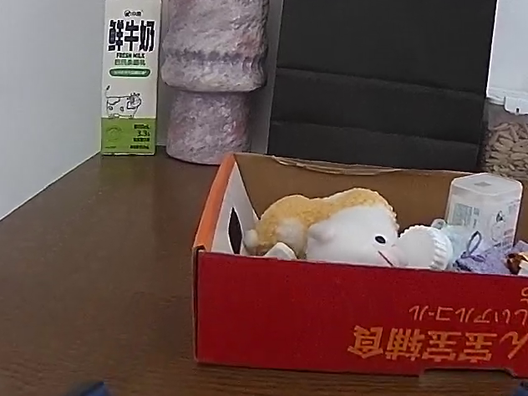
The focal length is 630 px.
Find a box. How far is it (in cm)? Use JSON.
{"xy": [259, 312], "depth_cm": 33.1}
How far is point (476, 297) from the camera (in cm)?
33.2
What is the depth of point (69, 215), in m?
0.55
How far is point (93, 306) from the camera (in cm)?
39.9
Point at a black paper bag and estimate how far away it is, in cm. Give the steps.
Pixel: (389, 2)
Edges: (280, 29), (489, 52)
Apparent size = sqrt((489 - 280)^2 + (52 - 29)^2) = 210 px
Real size ≈ 24.7 cm
Depth = focal length * real size / apparent size = 630 * 24.7 / 210 = 74.1 cm
